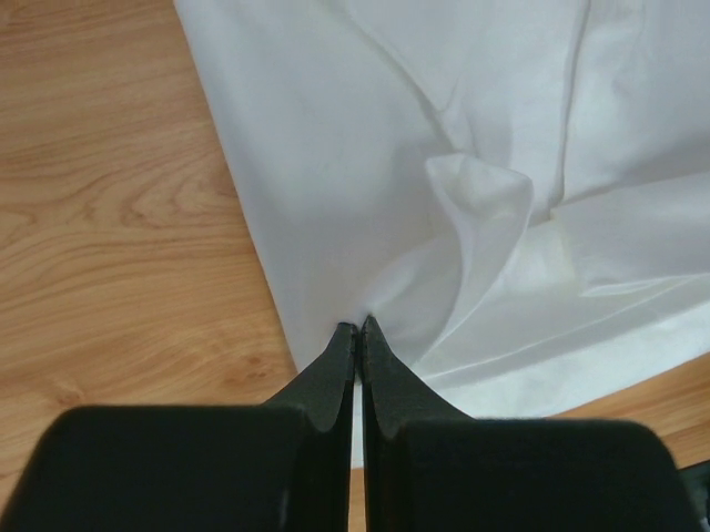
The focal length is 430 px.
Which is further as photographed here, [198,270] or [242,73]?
[198,270]

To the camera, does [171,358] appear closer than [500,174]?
No

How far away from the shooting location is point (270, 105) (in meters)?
0.16

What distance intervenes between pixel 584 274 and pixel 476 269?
0.150 feet

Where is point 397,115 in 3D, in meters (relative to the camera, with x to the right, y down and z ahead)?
(0.014, -0.059, 0.167)

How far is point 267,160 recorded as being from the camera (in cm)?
16.7

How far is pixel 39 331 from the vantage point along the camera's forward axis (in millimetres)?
189

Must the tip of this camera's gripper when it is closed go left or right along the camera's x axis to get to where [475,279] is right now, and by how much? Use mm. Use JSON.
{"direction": "right", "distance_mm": 53}

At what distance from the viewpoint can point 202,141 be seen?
159mm

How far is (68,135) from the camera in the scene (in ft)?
0.49

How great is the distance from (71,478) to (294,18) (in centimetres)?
14.9

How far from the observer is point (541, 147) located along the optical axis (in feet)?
0.60

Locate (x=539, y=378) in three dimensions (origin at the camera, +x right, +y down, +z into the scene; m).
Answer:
(0.100, 0.062, 0.243)

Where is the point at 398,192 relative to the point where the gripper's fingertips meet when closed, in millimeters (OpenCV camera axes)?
(17, -53, 35)

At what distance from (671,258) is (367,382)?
17.0 cm

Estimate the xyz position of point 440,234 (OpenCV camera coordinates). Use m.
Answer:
(0.035, -0.015, 0.192)

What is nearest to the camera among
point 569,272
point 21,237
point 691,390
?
point 21,237

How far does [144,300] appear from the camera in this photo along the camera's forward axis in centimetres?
19.1

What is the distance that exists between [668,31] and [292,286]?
0.608 ft

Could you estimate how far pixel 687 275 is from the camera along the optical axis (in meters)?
0.19

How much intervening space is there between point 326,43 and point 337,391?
12.1 cm

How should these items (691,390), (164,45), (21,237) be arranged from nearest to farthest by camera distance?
(164,45) → (21,237) → (691,390)

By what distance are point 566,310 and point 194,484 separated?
22.1 centimetres

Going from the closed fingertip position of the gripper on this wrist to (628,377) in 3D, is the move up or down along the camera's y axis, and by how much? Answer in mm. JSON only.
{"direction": "down", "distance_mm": 46}

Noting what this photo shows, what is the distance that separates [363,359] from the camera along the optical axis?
10.5cm

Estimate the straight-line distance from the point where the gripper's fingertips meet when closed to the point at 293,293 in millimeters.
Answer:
61

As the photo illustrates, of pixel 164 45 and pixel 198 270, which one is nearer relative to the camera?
pixel 164 45
